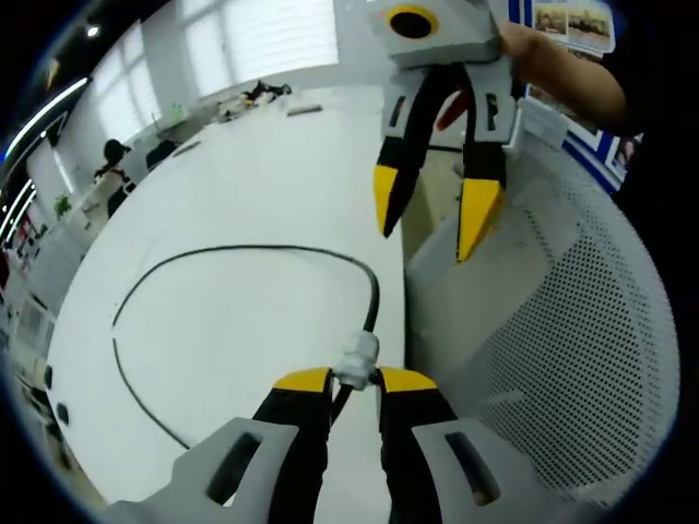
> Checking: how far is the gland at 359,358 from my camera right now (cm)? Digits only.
10.9
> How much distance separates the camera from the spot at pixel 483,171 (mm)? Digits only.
100
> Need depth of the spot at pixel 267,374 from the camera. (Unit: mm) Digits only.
240
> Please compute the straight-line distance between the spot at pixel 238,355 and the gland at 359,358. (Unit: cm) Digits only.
22.0
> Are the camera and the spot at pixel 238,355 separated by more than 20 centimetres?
yes
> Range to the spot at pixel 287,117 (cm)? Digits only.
86.6
